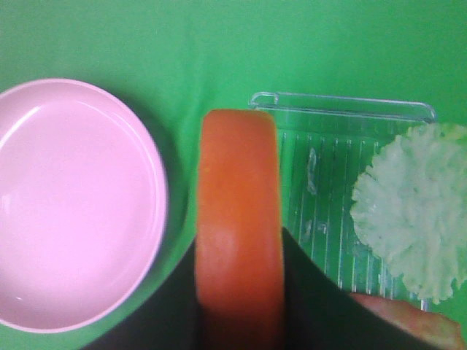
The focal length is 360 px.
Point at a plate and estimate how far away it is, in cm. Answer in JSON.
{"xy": [83, 181], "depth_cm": 32.5}
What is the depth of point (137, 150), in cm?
30.9
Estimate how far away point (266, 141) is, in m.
0.089
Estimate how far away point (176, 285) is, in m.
0.085
